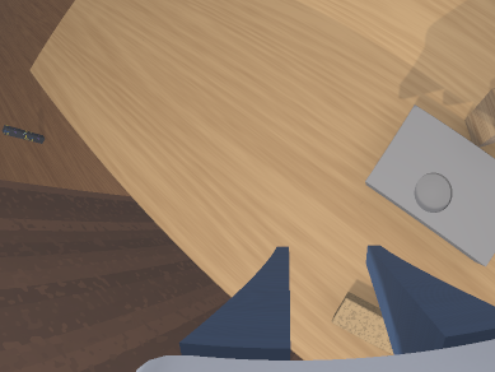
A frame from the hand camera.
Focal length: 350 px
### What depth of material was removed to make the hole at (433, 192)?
~0.3 inches

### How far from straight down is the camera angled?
~21°

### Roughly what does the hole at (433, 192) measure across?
~1.5 inches

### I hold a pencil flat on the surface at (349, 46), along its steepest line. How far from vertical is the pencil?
~90°

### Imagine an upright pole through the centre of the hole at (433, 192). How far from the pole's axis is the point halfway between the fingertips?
~3.4 inches

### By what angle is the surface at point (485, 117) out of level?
~90°

